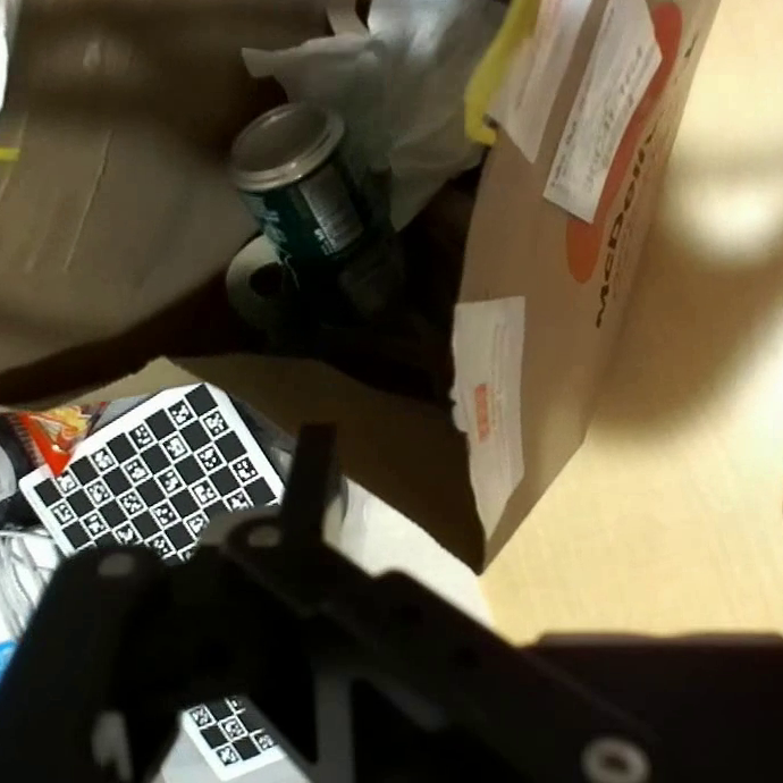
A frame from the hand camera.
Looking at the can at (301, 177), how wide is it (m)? ~0.049 m.
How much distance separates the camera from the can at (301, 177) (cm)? ~34.5 cm.
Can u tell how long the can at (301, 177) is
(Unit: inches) ~4.0 in.
